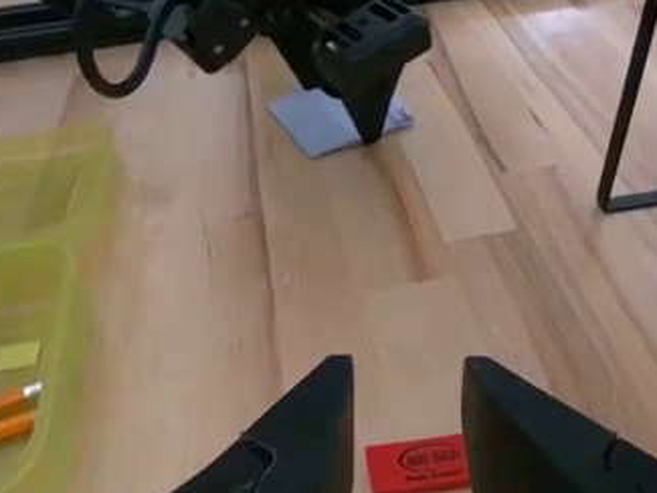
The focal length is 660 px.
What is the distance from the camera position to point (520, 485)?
8.0 cm

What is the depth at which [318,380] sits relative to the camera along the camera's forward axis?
0.094 meters

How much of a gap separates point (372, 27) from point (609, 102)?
0.202 meters

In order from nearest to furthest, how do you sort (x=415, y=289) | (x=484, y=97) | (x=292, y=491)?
(x=292, y=491) → (x=415, y=289) → (x=484, y=97)

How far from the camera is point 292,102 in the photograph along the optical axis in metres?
0.471

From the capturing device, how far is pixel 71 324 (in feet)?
0.985

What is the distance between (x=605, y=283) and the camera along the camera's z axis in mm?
316

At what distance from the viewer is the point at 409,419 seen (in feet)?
0.887

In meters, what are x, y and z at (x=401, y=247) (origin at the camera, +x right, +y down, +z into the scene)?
(0.039, 0.001, 0.349)

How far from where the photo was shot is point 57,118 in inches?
19.18

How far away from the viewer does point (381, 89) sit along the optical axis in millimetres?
372

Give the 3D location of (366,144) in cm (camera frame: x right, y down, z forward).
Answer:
(2.5, -6.5, 42.5)

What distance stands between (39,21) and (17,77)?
0.073 meters

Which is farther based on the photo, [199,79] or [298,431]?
[199,79]

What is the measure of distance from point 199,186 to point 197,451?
7.28 inches

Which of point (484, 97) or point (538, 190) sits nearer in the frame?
point (538, 190)

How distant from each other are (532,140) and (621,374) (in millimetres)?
182

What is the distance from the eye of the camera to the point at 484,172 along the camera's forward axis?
39.1 cm

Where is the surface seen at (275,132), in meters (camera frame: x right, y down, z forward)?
(-0.035, -0.076, 0.447)

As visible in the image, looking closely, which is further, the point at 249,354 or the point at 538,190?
the point at 538,190

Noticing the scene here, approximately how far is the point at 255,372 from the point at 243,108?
23.7cm

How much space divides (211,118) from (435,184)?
0.572 feet

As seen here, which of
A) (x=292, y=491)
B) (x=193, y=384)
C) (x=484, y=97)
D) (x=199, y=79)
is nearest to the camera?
(x=292, y=491)
